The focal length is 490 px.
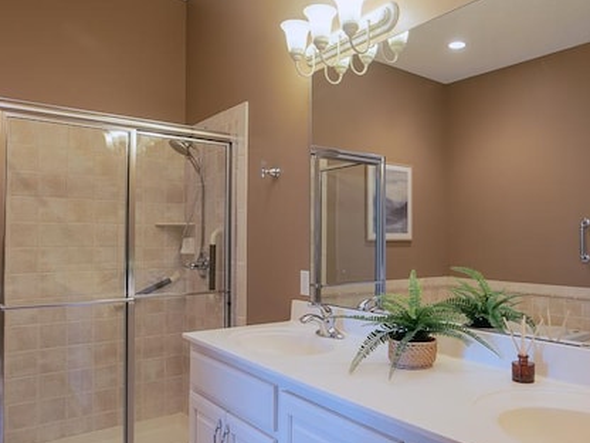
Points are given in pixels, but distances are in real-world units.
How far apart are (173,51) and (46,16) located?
74 centimetres

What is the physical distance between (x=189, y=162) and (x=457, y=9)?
6.18 ft

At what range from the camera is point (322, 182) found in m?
2.20

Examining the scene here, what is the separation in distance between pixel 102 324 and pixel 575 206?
2623 mm

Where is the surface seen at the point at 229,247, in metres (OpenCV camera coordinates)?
(-0.37, 0.15, 2.82)

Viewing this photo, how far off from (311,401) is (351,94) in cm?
127

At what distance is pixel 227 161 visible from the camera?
9.32ft

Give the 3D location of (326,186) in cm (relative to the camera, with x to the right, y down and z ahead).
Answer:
(15, -15, 218)

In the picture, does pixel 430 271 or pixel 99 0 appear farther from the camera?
pixel 99 0

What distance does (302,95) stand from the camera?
2.29 meters

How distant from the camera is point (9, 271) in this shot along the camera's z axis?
9.13ft

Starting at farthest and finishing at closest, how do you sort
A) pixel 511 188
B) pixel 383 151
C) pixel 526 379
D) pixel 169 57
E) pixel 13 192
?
pixel 169 57 > pixel 13 192 > pixel 383 151 > pixel 511 188 > pixel 526 379

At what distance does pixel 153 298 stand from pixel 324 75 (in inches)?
65.0

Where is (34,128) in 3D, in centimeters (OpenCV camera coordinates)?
(-133, -48, 268)

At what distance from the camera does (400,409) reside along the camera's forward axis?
107cm

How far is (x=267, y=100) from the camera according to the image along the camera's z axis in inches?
100

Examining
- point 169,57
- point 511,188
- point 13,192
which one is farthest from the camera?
point 169,57

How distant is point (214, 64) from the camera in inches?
119

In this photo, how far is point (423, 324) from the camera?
1.44 meters

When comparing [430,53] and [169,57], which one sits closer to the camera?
[430,53]

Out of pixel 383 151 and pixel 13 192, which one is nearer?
pixel 383 151

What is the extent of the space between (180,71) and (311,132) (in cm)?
157

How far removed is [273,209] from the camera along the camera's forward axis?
2.48 meters
